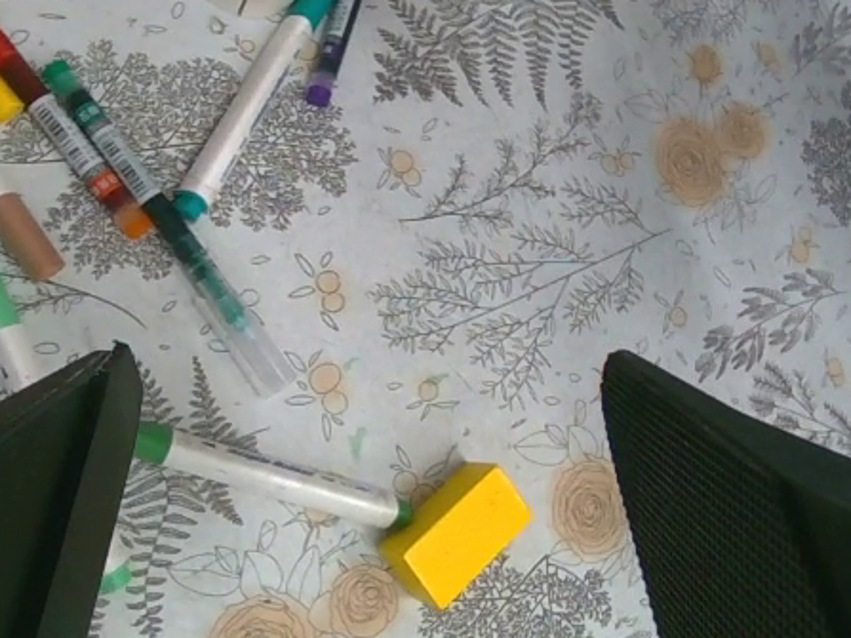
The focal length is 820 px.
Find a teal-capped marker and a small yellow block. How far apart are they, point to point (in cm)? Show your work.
Teal-capped marker: pixel (202, 181), depth: about 29.7 cm
Small yellow block: pixel (471, 518), depth: about 29.5 cm
Difference across the image: about 15.6 cm
Depth difference = 29.7 - 29.5 = 0.2 cm
Total distance = sqrt(difference across the image^2 + depth difference^2) = sqrt(15.6^2 + 0.2^2) = 15.6 cm
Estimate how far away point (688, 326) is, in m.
0.38
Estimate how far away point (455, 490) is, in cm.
30.8
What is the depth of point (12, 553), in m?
0.10
